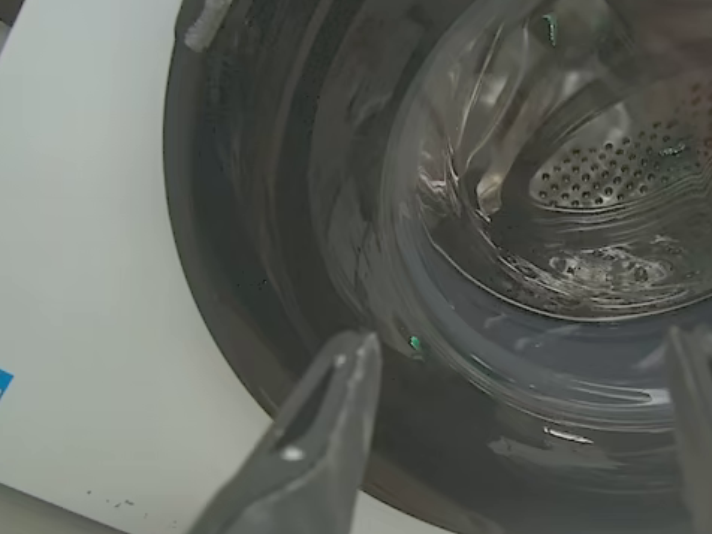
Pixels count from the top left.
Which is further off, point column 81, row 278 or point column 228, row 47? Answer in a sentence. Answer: Looking at point column 81, row 278 and point column 228, row 47, the one further back is point column 81, row 278.
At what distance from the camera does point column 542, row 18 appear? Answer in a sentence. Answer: In this image, the depth of point column 542, row 18 is roughly 14.6 inches.
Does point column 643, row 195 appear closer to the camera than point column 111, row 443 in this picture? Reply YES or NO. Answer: YES
